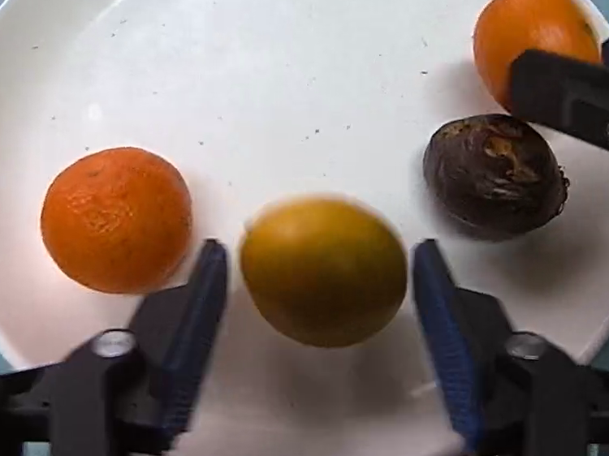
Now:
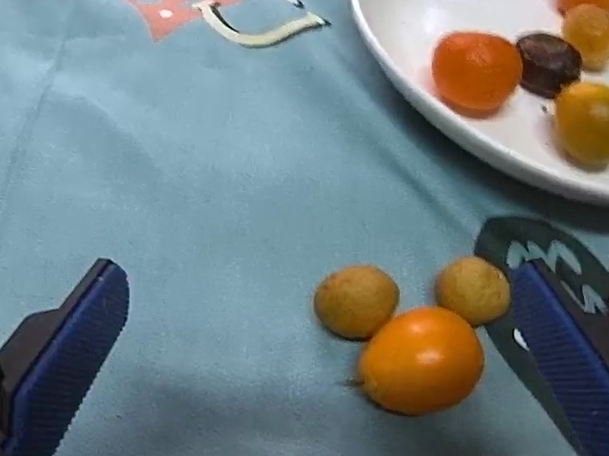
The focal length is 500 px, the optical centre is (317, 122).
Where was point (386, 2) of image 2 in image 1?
[30, 87]
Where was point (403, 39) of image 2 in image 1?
[52, 150]
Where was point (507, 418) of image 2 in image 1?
out of view
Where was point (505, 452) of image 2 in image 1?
out of view
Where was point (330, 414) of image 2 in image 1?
out of view
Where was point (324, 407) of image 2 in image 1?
out of view
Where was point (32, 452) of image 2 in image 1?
on the gripper
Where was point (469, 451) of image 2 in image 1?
out of view
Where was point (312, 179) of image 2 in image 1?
out of view
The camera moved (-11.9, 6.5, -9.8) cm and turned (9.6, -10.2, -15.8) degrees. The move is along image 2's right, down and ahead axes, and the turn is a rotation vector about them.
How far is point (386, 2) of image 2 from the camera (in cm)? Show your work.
Same point in image 1: (30, 87)
Lens distortion: too large to triangulate
Depth ≈ 28.9 cm
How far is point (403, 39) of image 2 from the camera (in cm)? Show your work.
Same point in image 1: (52, 150)
Lens distortion: too large to triangulate
Depth ≈ 27.7 cm
